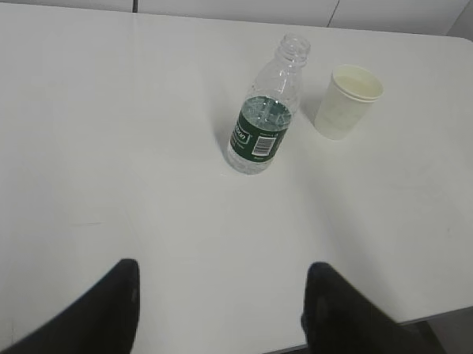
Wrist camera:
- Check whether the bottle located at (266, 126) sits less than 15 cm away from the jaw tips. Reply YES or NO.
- NO
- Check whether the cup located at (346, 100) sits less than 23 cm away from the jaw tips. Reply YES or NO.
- NO
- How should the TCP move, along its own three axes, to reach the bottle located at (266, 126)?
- right by 4.7 cm, down by 2.9 cm, forward by 31.6 cm
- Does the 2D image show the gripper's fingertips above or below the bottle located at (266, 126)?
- below
